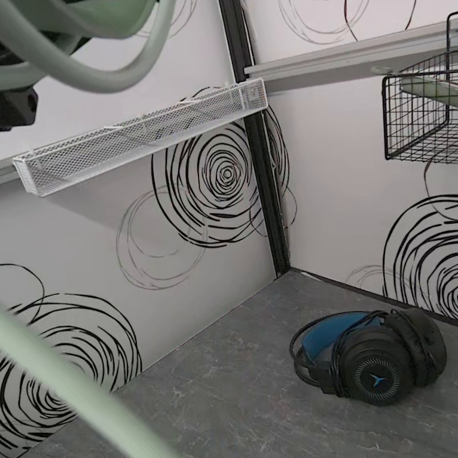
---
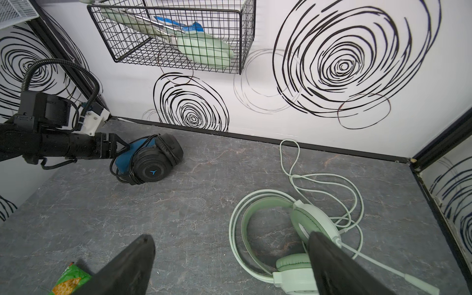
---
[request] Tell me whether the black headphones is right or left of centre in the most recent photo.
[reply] left
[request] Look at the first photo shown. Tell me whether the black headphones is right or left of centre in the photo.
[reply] right
